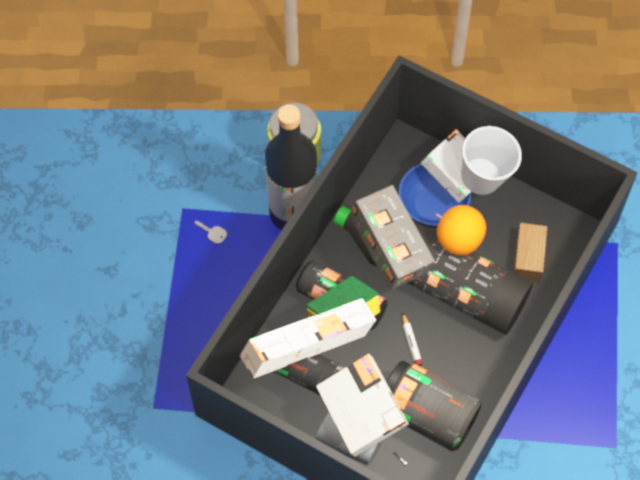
Taking 5 feet as the threshold, is the bottle @ 289,167 beyond it from the camera? (yes/no) Yes.
How far away does the box @ 391,237 sit from the point where this was shot? Report lengths in feet. Leave out the unit. 7.2
Need depth of the key @ 214,233 from the camera. Report lengths in feet. Leave out the unit. 7.8
What depth would a depth sensor at the camera report for the pencil @ 412,341? Report lengths in feet. Leave out the unit. 7.5
